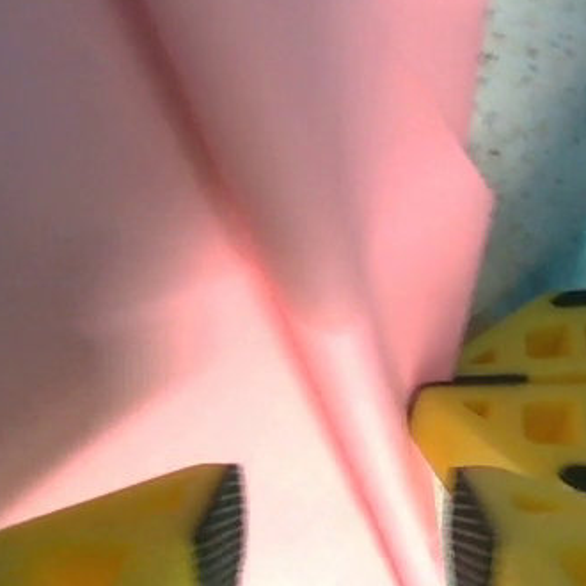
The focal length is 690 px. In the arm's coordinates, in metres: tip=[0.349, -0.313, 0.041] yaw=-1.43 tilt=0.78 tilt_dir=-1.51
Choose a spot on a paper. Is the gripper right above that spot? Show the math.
Paper: pixel (87, 173)
Where the gripper would land: (219, 392)
Offset right in the image ≈ -0.014 m
Offset up in the image ≈ 0.043 m
Image right, in the arm's axes = (cos(yaw), sin(yaw)) = (cos(-1.43), sin(-1.43)) = (0.140, -0.990)
Image up, in the arm's axes = (-sin(yaw), cos(yaw)) = (0.990, 0.140)
Move = offset right × image right + offset up × image up = -0.014 × (0.140, -0.990) + 0.043 × (0.990, 0.140) = (0.041, 0.020) m
Goal = tip + move = (0.349, -0.313) + (0.041, 0.020) = (0.390, -0.293) m
Length of the move = √(0.041² + 0.020²) = 0.046 m
Lined up (within 0.02 m)? 0.046 ≥ 0.02, so no
